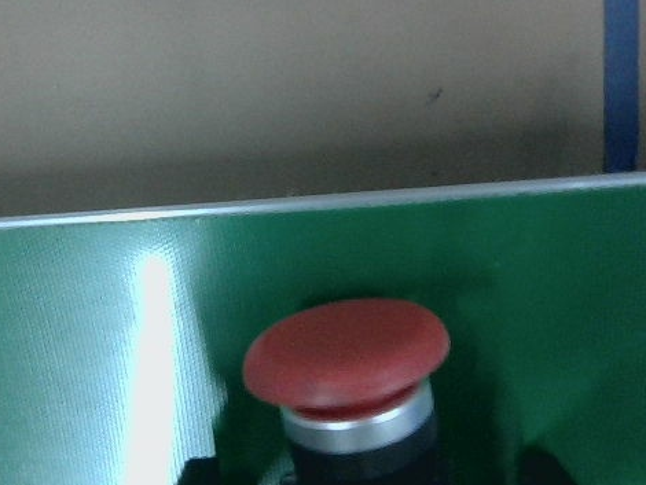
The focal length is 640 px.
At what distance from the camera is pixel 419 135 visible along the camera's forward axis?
204 mm

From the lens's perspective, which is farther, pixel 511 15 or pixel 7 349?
pixel 511 15

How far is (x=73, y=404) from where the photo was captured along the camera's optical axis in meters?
0.151

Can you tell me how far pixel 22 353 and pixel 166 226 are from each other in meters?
0.048

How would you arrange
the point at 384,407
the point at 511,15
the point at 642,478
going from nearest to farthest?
the point at 384,407
the point at 642,478
the point at 511,15

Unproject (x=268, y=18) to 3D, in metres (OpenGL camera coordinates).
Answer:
(-0.017, 0.071, -0.204)

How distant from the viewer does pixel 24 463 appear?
0.155 metres

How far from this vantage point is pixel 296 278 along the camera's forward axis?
0.141 metres

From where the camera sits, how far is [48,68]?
213mm

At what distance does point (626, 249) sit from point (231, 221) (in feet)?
0.274

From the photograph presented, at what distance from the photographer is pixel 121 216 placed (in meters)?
0.142

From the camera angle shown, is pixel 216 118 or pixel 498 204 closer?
pixel 498 204

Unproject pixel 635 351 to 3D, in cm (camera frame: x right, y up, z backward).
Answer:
(6.7, -2.3, -13.6)

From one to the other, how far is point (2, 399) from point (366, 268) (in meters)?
0.094

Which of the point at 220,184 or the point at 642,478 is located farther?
the point at 220,184

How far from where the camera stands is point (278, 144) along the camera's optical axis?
209 mm

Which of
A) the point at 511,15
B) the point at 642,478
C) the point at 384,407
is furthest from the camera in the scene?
the point at 511,15

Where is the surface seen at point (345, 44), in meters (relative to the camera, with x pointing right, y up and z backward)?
(0.007, 0.062, -0.203)

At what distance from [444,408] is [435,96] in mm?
103

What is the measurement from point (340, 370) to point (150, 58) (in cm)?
13.8

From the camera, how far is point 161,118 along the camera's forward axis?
0.211 meters

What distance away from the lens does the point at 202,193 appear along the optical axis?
0.213 meters

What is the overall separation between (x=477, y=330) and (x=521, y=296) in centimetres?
1.2
